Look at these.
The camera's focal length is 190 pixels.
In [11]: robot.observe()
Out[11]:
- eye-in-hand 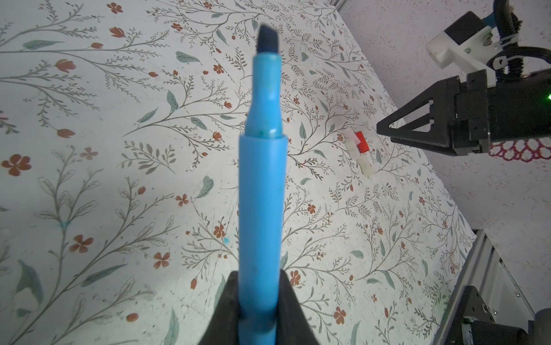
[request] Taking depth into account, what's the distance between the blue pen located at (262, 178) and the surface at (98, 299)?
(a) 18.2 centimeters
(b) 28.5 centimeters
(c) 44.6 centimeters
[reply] a
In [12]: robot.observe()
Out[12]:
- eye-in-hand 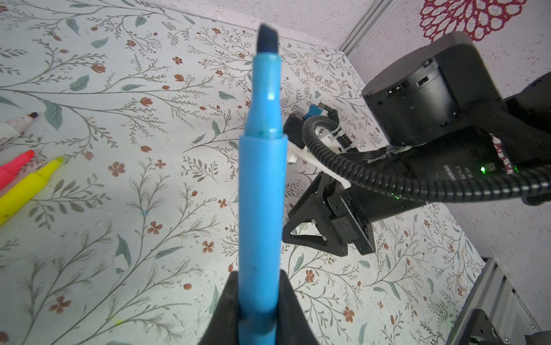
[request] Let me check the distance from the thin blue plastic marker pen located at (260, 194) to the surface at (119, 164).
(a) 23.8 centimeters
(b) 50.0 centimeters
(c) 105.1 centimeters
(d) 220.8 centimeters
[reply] a
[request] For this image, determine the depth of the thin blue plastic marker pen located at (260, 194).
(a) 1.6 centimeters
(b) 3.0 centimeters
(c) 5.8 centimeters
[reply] c
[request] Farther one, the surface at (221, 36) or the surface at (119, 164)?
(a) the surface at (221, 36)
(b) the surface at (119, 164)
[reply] a
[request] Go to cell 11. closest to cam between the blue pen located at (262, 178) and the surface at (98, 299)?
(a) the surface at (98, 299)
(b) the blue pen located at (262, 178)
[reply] b
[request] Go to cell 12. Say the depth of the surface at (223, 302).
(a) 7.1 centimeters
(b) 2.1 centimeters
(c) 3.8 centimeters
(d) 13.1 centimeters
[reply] a
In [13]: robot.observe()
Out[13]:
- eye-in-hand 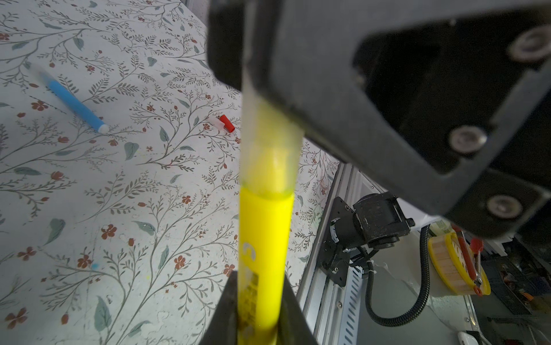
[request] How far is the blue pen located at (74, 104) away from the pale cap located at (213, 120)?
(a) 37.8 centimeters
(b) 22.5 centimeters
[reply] b
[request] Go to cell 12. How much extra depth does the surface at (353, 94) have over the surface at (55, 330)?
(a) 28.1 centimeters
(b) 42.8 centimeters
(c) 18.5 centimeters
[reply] b
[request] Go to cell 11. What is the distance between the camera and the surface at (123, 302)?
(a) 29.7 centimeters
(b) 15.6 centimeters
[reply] b
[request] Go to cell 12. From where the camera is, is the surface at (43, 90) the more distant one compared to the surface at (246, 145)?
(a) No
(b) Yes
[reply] b
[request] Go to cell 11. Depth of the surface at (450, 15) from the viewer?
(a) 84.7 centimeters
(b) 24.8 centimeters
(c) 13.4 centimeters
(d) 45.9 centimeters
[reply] d
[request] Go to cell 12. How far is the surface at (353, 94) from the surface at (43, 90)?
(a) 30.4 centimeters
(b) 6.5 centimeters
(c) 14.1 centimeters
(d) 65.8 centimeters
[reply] d
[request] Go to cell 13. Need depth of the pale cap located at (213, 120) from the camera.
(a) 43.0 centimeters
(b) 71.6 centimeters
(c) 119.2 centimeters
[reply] a
